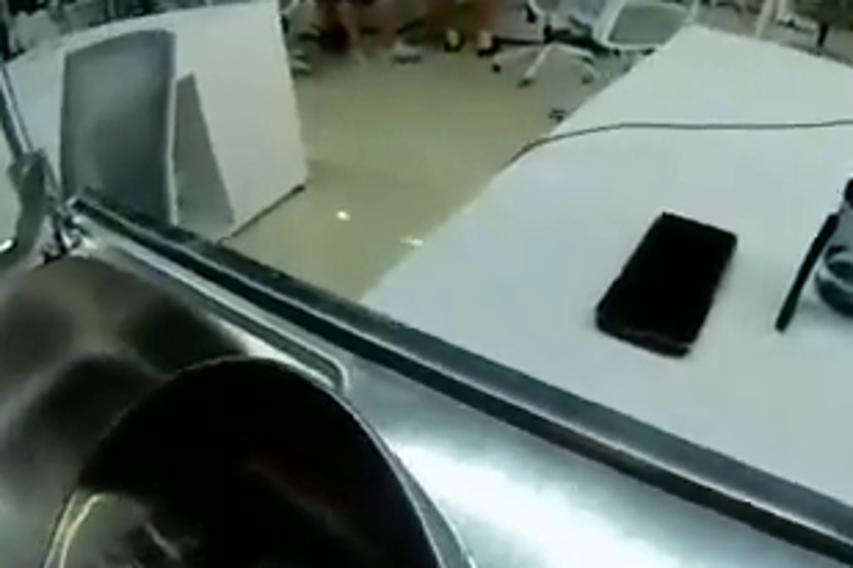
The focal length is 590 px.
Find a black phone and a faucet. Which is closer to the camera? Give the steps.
Black phone: pixel (661, 296), depth ~ 43.2 cm
Faucet: pixel (28, 172), depth ~ 37.5 cm
Depths: 37.5 < 43.2
Closer: faucet
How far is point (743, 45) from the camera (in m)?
1.008
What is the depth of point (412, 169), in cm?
216.3
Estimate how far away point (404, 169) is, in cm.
216.3
